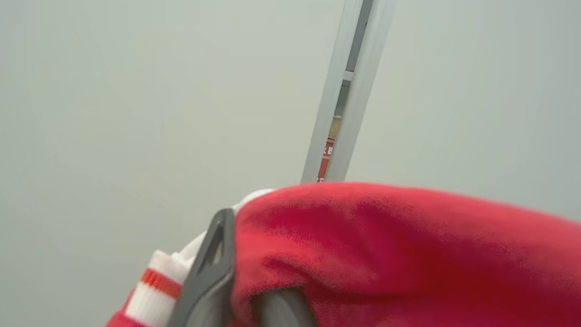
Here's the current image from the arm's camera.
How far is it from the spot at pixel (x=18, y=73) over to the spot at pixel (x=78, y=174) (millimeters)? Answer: 193 millimeters
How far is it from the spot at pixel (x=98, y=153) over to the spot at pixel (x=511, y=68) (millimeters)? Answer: 786 millimeters
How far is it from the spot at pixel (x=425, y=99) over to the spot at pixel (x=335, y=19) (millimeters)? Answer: 228 millimeters
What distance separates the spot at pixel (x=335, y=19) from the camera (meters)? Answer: 0.658 meters
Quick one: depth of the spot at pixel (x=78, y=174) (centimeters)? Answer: 58.3 centimeters
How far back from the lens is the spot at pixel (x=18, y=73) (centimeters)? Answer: 52.3 centimeters
